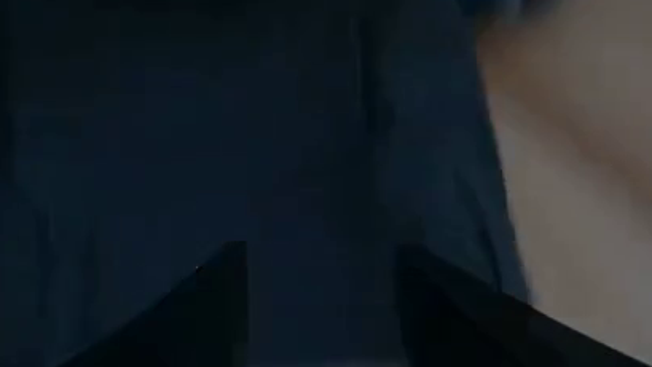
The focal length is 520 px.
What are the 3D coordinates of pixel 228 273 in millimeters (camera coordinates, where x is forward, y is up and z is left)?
(86, -15, 17)

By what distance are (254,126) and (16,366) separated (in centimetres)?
13.3

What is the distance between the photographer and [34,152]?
216 mm

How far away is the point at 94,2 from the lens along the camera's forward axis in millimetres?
244

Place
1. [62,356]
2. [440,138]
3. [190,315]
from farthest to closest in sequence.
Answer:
[440,138] → [62,356] → [190,315]

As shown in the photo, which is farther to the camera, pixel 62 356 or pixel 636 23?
pixel 636 23

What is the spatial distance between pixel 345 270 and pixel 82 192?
0.115 metres

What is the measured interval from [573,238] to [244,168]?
5.52 inches

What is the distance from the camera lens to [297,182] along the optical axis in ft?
0.719

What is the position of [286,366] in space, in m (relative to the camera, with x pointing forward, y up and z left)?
(0.193, -0.068, 0.015)

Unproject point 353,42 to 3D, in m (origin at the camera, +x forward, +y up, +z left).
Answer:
(0.243, 0.066, -0.012)

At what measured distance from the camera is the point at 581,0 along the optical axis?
0.277 m

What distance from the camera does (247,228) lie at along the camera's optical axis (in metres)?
0.210

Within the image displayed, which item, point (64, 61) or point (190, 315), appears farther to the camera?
point (64, 61)

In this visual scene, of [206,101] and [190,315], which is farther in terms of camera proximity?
[206,101]

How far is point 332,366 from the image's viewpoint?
19.5 cm

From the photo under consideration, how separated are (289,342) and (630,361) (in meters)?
0.145

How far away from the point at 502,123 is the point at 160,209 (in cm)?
15.8

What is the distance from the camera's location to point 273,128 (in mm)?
227

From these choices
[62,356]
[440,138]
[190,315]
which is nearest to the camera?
[190,315]

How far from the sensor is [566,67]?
0.850ft

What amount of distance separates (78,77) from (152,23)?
0.143 feet

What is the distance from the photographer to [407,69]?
23.9cm
